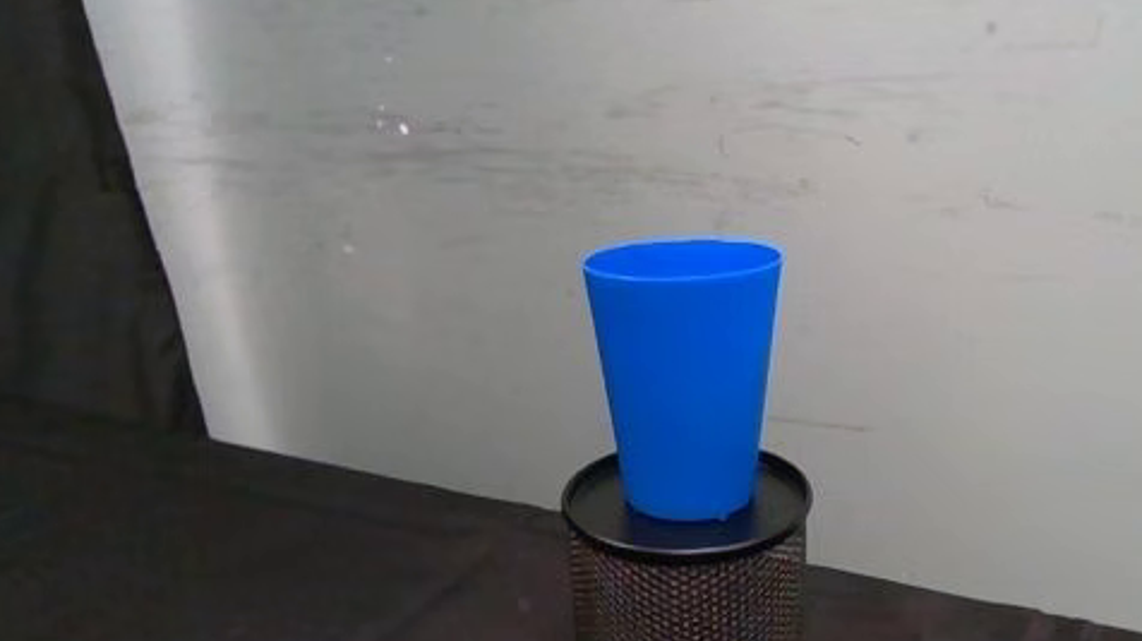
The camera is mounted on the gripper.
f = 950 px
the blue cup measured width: 0.050 meters
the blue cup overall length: 0.095 meters
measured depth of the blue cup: 0.270 meters
